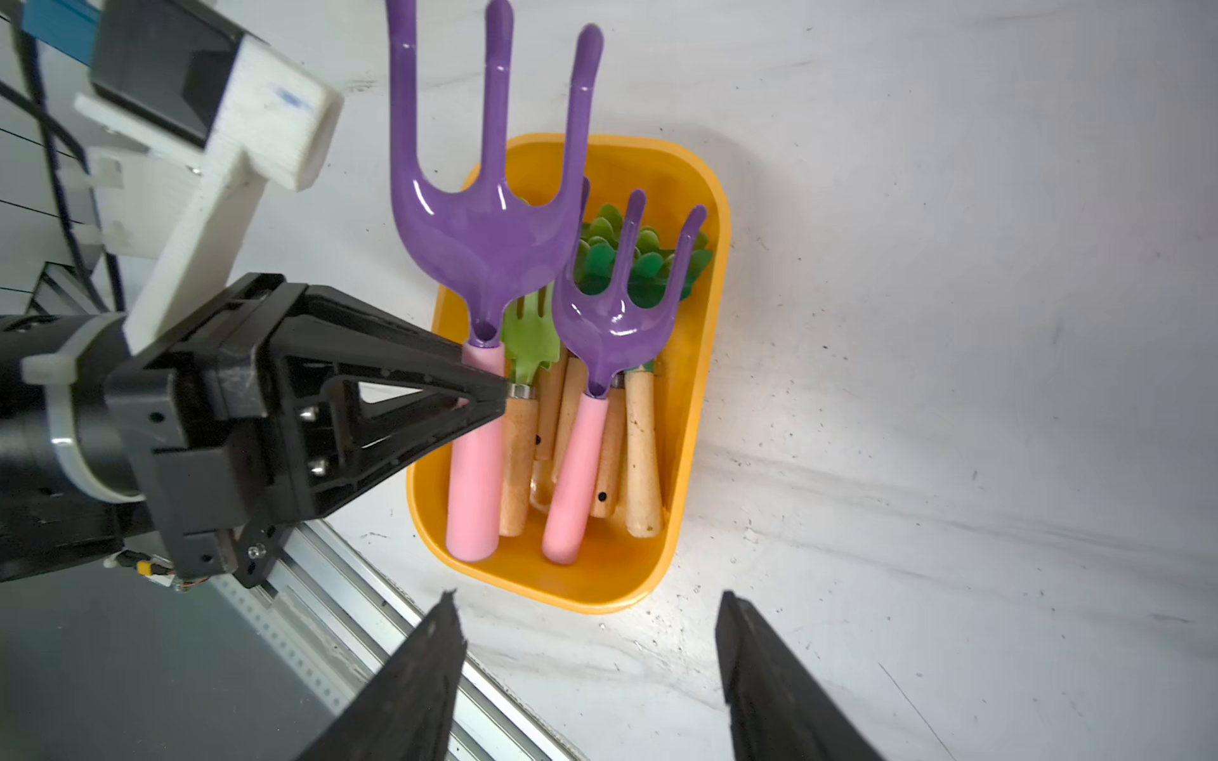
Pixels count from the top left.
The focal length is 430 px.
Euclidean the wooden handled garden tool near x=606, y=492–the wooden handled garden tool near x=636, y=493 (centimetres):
3.4
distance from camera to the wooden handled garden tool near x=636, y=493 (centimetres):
24.3
